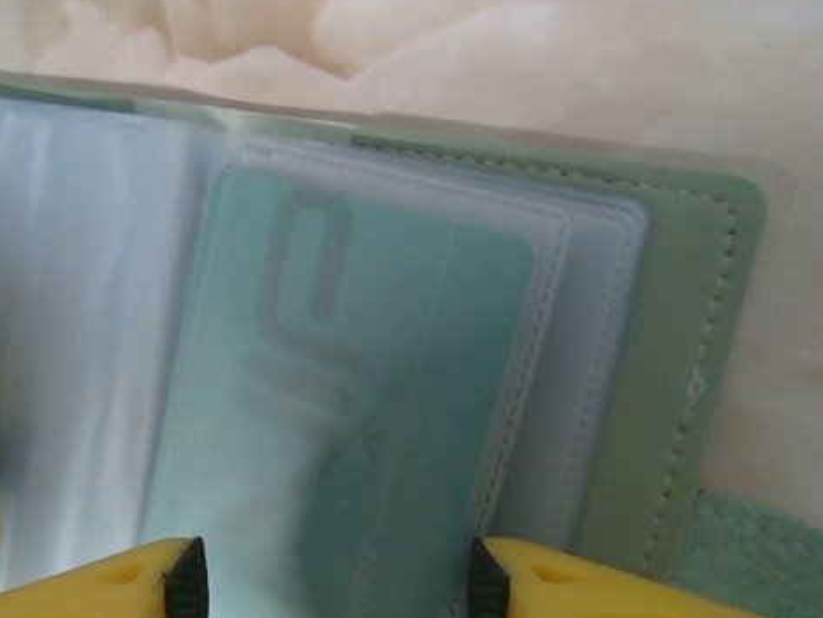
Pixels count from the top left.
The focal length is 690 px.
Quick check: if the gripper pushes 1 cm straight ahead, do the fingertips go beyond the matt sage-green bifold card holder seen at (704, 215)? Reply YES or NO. NO
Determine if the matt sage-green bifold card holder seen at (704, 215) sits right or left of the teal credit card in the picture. Right
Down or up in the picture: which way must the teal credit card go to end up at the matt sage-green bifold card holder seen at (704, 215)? Up
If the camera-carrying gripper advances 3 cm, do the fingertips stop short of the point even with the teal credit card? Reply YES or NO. NO
